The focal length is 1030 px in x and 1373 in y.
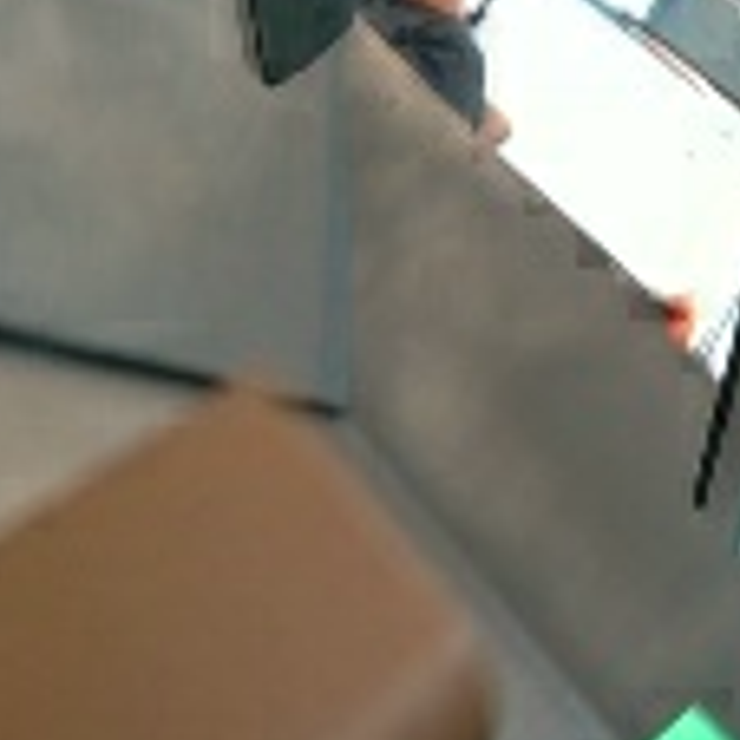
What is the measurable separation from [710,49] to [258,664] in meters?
2.66

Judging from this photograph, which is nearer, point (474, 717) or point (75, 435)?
point (474, 717)

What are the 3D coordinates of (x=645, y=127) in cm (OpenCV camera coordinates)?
(66.9, -44.1, 245.3)

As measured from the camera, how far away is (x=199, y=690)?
0.14 meters

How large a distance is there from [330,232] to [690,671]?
284 mm

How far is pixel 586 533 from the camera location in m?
0.55

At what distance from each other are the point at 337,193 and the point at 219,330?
0.15 metres

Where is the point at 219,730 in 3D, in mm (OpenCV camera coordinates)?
(-20, 36, 136)

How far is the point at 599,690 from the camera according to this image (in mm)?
522

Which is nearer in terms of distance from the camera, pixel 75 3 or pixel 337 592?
pixel 337 592

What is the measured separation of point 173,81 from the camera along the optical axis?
51.9 cm

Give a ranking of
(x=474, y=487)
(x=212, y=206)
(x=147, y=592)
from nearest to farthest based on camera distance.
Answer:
(x=147, y=592) → (x=212, y=206) → (x=474, y=487)

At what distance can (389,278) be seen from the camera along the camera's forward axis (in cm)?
62.7

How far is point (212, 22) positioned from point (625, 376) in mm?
264

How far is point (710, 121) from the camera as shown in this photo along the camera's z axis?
237.8 centimetres

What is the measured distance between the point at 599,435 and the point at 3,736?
0.46 meters

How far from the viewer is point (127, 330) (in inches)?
18.25

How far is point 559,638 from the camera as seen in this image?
0.54 m

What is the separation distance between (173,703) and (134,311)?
1.131ft

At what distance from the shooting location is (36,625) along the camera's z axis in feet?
0.47

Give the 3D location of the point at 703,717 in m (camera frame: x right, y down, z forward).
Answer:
(0.153, 0.119, 0.452)

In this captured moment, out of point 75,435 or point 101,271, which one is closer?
point 75,435

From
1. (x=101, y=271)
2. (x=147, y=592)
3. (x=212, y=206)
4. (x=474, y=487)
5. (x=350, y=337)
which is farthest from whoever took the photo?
(x=350, y=337)
